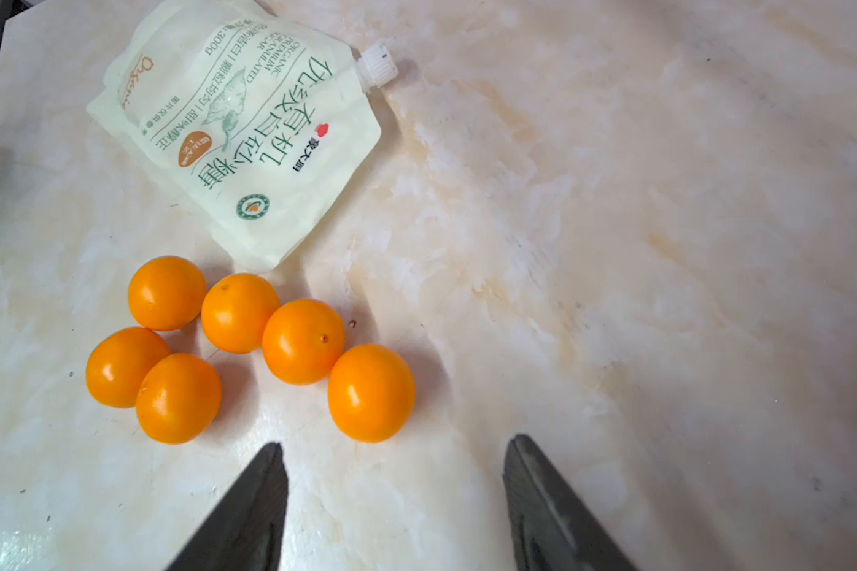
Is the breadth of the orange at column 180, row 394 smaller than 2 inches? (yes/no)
Yes.
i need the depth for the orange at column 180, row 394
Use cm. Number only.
16.5
